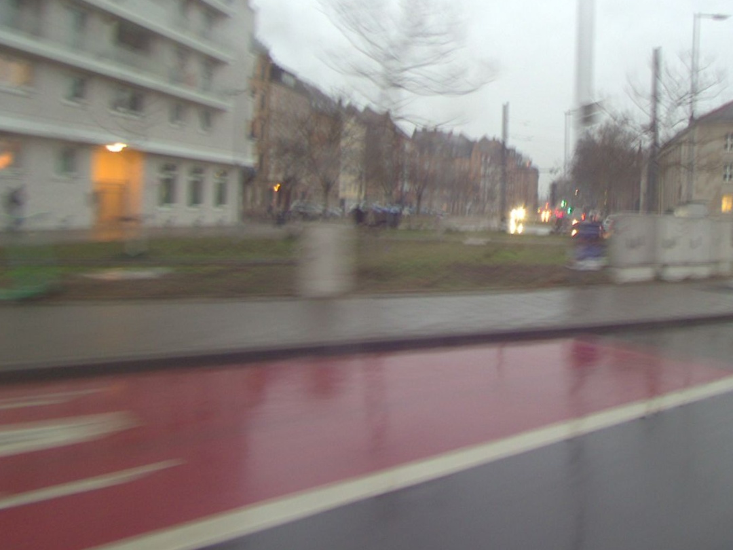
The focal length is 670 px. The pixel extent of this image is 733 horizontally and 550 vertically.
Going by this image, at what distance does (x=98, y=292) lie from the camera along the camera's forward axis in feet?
35.5

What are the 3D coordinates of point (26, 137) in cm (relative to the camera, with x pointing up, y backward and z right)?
(538, -2882, -1350)

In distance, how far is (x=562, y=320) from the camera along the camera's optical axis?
30.0ft

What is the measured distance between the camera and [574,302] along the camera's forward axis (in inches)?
415

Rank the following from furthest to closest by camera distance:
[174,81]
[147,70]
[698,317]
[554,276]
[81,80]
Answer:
[174,81] → [147,70] → [81,80] → [554,276] → [698,317]

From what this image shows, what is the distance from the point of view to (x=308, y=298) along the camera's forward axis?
34.0 feet

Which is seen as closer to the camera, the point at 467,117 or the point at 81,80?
the point at 467,117

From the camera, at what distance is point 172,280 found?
41.8ft

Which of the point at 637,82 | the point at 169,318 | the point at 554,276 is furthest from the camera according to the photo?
the point at 637,82

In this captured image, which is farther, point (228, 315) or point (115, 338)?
point (228, 315)

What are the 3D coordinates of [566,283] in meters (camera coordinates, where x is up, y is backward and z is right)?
(-0.16, -12.62, 3.85)

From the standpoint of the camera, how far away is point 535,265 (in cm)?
1692

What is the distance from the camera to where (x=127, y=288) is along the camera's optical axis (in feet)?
36.8

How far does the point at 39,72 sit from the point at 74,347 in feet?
81.6

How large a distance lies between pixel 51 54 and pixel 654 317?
26.6 meters

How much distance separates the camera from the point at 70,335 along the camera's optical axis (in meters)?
7.87

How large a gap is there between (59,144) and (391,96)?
23.0 meters

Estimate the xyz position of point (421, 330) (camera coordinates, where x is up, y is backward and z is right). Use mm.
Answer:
(-652, -8391, 696)

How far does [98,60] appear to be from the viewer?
30.6 metres

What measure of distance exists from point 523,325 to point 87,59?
88.9ft

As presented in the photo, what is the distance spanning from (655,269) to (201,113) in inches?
1271

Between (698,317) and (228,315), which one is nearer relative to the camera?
(228,315)

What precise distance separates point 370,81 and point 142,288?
19.5 feet
